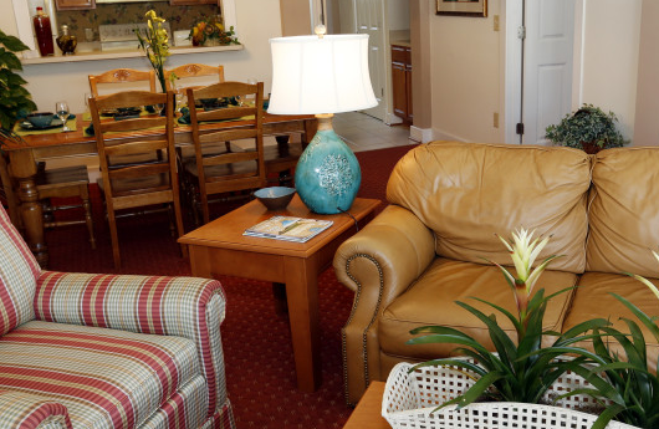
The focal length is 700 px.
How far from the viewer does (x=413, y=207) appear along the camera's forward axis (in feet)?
9.11

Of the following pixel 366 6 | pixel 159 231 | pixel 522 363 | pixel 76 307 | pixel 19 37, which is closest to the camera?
pixel 522 363

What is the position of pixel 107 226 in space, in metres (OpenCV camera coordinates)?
(-1.51, 0.08, 4.92)

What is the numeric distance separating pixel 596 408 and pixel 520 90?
4.42m

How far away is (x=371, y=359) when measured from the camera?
242 cm

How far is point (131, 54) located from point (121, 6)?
2533 mm

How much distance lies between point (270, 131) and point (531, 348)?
309cm

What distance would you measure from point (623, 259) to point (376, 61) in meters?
6.23

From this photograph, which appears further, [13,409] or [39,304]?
[39,304]

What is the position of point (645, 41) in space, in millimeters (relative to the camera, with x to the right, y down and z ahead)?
(1823, -997, 3893)

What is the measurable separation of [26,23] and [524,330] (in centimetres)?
533

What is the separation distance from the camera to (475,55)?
5.96 metres

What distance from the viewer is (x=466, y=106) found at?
625cm

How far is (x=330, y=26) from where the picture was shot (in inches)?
376

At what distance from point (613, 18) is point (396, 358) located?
2.97 metres

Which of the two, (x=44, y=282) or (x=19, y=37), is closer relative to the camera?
(x=44, y=282)

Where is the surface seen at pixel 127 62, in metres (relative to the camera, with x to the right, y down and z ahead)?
(-1.71, -1.29, 6.11)

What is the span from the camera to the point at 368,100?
2.72m

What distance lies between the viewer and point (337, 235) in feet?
8.67

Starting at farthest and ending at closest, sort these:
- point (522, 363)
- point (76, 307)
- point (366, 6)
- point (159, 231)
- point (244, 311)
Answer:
point (366, 6) > point (159, 231) > point (244, 311) > point (76, 307) > point (522, 363)

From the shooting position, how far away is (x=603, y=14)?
4.30 m

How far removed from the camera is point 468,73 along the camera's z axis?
6.14 meters
